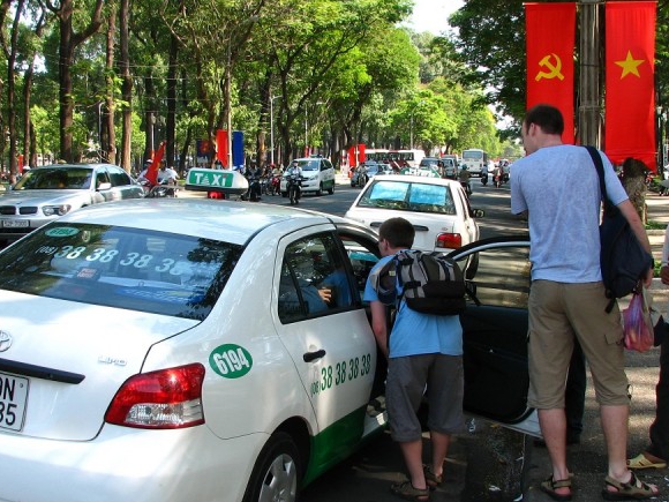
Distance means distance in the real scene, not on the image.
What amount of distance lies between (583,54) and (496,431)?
4.97 meters

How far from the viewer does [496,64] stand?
36.0 meters

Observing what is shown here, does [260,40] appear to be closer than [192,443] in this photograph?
No

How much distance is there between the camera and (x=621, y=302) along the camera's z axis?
10.2 metres

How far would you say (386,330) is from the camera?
4.69 m

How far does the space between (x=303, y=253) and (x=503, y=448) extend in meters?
2.36

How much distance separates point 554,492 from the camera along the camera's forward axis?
14.1 ft

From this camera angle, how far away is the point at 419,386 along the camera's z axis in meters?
4.49

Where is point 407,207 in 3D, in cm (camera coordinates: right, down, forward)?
(109, -65, 1261)

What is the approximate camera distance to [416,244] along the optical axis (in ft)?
39.7

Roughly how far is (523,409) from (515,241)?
3.38ft

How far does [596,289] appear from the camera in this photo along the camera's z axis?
412cm

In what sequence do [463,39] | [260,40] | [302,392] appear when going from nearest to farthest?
[302,392], [463,39], [260,40]

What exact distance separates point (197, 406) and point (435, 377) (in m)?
1.72

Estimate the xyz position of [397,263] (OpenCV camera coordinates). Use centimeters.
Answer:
(34, 7, 454)

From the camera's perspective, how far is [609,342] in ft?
13.6

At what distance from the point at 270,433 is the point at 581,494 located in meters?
1.83

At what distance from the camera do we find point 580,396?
531 cm

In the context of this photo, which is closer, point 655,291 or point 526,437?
point 526,437

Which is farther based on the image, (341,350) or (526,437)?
(526,437)

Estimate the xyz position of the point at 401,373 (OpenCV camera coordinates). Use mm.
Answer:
(356, 647, 4462)

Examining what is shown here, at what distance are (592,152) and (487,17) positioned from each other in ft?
86.0

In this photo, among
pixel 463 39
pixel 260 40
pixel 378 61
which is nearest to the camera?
pixel 463 39
